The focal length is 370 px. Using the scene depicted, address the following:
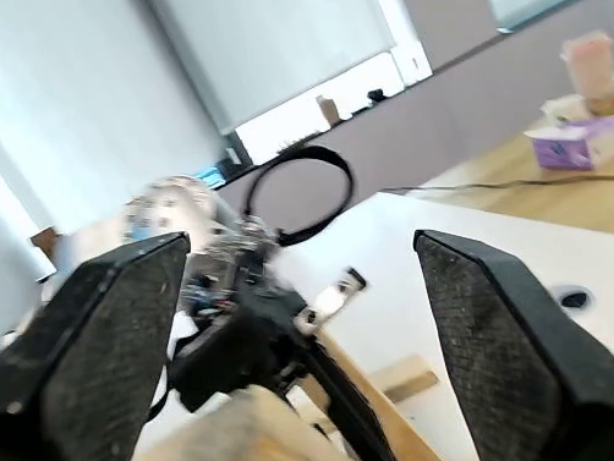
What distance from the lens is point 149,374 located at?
0.256 ft

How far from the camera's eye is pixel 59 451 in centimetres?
5.5

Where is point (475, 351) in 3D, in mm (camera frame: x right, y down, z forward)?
(32, 23, 73)

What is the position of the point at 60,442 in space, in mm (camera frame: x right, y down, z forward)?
(-37, 32, 55)

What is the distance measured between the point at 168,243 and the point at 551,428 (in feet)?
0.264

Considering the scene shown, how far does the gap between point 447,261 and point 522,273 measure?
0.054 feet

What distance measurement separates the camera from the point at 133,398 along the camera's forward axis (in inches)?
2.84

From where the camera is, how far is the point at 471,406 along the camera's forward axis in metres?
0.076

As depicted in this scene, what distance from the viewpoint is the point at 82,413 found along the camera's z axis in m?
0.059

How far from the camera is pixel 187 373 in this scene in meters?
0.158

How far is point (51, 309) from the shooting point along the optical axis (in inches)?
2.42

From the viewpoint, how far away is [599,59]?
32.73 inches

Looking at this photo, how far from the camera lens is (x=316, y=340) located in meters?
0.186

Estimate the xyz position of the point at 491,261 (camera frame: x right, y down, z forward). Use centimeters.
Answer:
(3.5, 0.6, 7.2)

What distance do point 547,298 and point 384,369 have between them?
40.9 cm

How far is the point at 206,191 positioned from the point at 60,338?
0.182 metres
